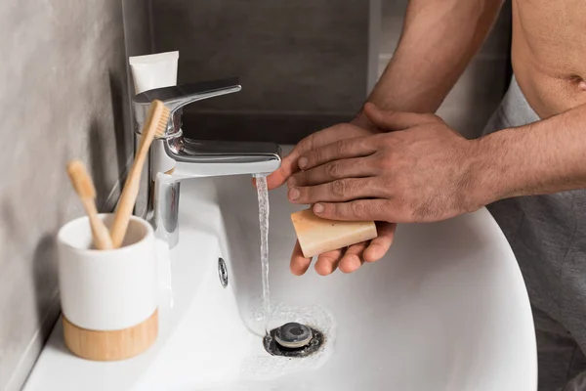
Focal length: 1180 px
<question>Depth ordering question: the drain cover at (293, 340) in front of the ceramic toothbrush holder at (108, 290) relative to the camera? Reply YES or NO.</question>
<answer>NO.</answer>
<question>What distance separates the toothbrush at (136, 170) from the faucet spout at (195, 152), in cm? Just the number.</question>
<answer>13.5</answer>
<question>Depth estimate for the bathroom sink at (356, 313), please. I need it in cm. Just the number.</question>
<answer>116.5</answer>
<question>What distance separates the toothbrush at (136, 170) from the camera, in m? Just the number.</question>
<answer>0.939</answer>
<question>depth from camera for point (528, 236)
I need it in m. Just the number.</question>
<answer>1.394</answer>
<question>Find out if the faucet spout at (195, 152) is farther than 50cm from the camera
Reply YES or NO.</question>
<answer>YES.</answer>
